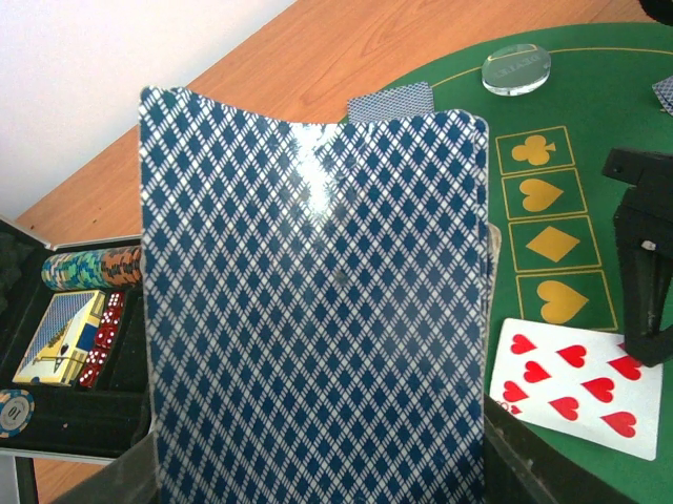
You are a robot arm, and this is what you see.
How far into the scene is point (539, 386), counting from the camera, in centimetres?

~24.6 centimetres

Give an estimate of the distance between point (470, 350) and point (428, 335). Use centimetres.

~0.7 centimetres

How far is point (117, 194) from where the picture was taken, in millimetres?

~517 millimetres

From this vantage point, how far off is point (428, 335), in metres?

~0.069 metres

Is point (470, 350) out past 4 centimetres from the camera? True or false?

true

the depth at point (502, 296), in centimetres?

~29.3 centimetres

